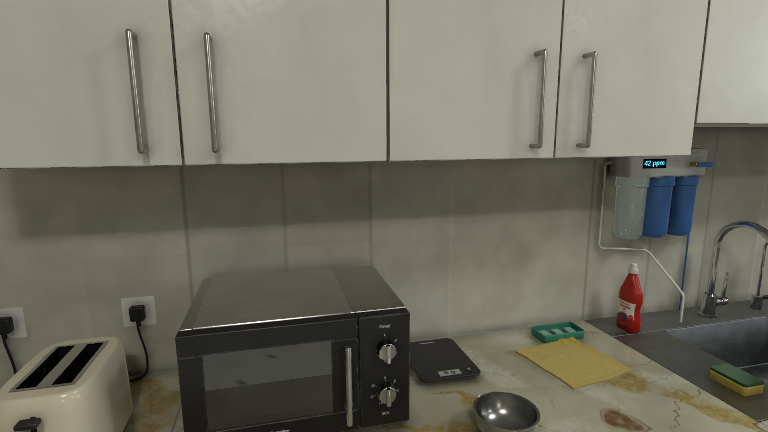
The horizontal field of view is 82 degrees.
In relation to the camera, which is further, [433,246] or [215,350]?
[433,246]

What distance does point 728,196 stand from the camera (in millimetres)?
1603

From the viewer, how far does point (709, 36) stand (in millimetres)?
1075

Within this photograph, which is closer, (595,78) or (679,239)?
(595,78)

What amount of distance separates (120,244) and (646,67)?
53.95 inches

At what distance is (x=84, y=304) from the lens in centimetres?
113.4

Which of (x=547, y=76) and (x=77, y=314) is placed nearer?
(x=547, y=76)

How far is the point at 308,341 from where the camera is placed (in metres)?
0.884

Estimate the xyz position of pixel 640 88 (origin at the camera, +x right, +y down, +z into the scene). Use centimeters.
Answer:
(61.2, -30.4, 105.1)

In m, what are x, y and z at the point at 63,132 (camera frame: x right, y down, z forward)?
(-0.565, -0.147, 0.776)

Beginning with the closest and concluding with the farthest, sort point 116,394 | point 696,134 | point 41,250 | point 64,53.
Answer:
point 64,53
point 116,394
point 41,250
point 696,134

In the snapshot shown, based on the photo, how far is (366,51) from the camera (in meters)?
0.880

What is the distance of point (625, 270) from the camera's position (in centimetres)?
154.4

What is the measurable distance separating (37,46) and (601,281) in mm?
1634

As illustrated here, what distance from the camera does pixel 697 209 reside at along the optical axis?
5.176ft

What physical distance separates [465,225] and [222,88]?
817mm

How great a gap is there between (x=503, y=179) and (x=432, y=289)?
1.335 ft

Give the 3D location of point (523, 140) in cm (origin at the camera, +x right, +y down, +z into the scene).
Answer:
(31.6, -17.1, 99.9)

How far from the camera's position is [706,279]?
1.645 meters

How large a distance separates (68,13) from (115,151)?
9.36 inches

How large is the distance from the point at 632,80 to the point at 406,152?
22.88 inches

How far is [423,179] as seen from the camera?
1.303 metres

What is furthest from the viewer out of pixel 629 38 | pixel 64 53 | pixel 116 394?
pixel 629 38
